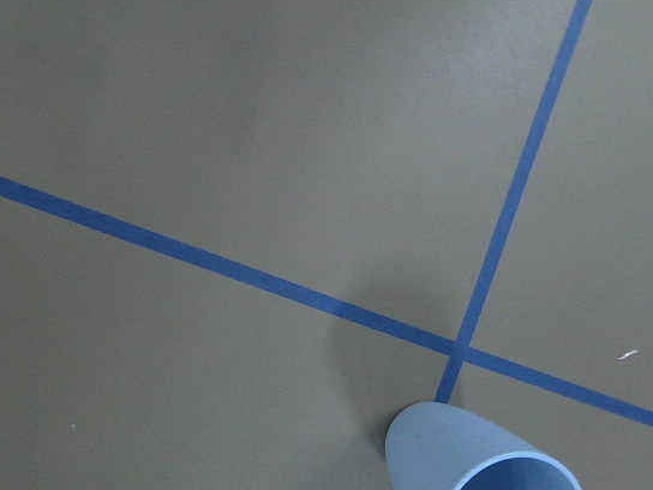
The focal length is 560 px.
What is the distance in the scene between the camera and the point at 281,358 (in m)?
0.337

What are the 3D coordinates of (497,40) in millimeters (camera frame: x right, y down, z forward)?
(108, -129, 354)

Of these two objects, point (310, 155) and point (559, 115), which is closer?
point (310, 155)

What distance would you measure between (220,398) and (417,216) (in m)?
0.163

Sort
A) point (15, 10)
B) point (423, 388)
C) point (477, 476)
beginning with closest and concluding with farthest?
point (15, 10)
point (477, 476)
point (423, 388)

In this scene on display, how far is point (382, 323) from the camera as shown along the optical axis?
0.349 m

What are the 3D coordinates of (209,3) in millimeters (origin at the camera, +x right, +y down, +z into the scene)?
(-67, -138, 316)

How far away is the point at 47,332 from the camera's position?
0.308m

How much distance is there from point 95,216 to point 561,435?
12.99 inches

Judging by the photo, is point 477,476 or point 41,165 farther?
point 477,476

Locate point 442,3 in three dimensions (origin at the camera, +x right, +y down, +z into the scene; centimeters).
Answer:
(7.1, -14.9, 34.5)

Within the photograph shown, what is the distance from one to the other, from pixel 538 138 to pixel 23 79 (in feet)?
1.013

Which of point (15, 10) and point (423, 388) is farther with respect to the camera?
point (423, 388)

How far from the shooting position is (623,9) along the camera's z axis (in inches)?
14.62

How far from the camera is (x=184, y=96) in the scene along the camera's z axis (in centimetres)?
31.6

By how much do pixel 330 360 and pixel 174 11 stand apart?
8.78 inches

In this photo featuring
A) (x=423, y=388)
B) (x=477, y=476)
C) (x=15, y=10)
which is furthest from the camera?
(x=423, y=388)

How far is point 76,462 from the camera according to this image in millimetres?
316

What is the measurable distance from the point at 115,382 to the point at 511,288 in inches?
9.90

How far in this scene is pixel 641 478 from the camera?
396 millimetres

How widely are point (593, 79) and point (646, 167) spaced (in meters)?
0.071

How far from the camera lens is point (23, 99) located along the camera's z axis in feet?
0.981

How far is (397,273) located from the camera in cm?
34.9
